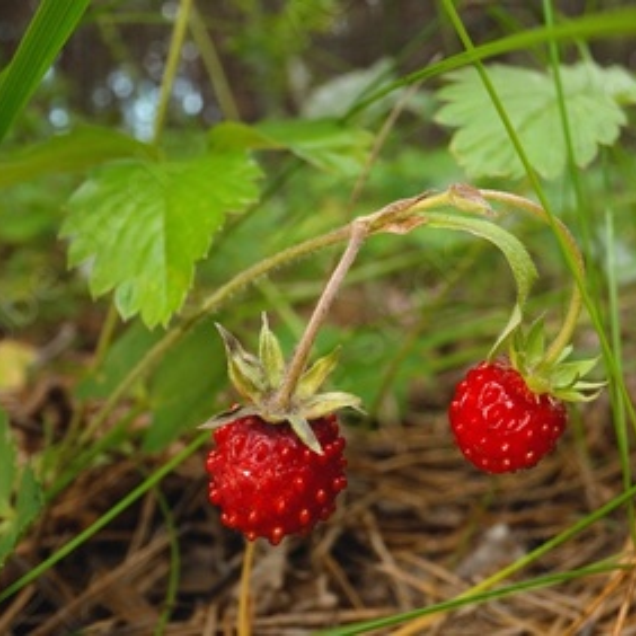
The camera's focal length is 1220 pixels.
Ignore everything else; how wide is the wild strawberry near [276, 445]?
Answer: 1.2 cm
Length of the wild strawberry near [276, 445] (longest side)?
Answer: 2.1 cm
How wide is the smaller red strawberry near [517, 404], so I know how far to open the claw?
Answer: 1.1 cm
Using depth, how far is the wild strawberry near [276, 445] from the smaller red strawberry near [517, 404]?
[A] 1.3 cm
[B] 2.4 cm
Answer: B
